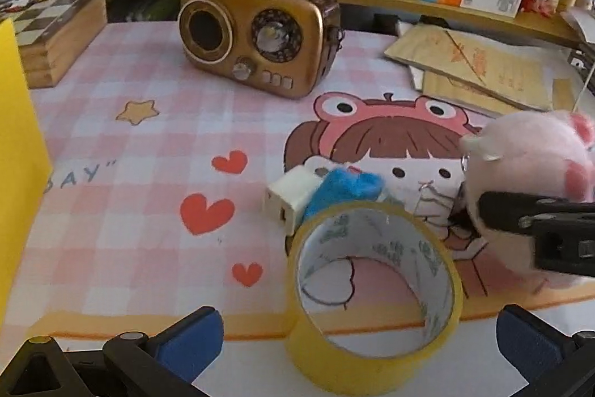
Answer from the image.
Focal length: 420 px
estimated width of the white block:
0.025 m
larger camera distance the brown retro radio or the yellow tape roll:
the brown retro radio
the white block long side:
0.037 m
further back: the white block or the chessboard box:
the chessboard box
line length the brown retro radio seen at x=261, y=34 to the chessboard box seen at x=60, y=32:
0.204 m
